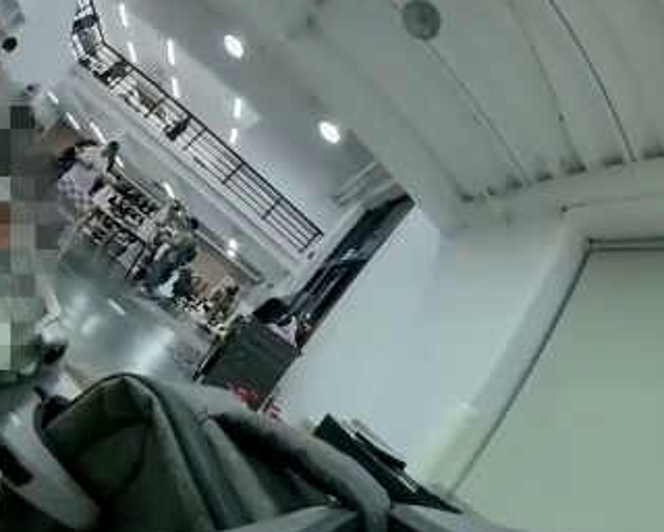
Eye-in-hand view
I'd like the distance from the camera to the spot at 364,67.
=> Roughly 7.6 feet
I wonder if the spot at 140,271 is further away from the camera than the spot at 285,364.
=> Yes
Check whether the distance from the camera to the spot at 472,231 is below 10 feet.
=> Yes
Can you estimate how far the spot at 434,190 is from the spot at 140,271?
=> Roughly 13.1 feet
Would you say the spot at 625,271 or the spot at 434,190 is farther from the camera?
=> The spot at 434,190
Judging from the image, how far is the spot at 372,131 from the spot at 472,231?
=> Roughly 3.7 feet
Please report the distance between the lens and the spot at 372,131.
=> Roughly 8.2 feet
